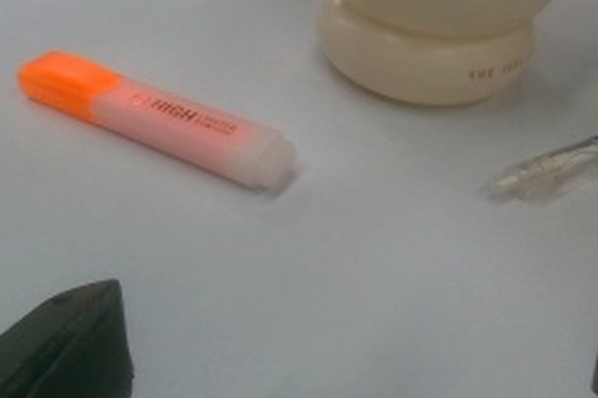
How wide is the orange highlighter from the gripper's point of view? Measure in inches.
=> The width across the orange highlighter works out to 0.9 inches.
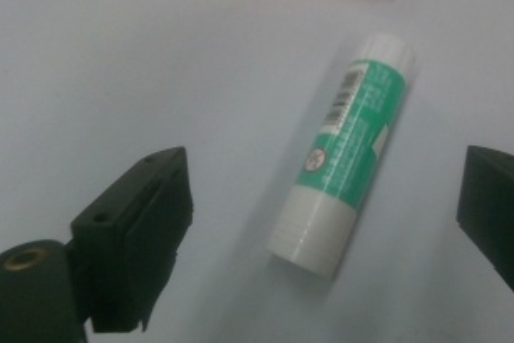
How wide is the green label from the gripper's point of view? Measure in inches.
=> The width across the green label works out to 0.9 inches.
